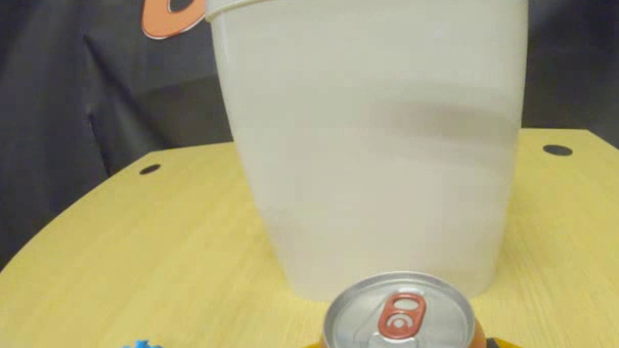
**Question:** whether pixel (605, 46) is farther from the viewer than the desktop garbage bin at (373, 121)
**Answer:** Yes

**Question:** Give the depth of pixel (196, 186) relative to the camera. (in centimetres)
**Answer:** Around 55.0 centimetres

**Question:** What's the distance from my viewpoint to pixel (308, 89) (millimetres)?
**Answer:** Around 178 millimetres

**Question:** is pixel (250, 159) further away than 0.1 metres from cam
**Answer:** Yes

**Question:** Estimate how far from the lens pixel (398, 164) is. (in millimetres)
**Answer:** Around 184 millimetres

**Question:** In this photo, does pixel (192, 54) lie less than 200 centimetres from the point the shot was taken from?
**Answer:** Yes

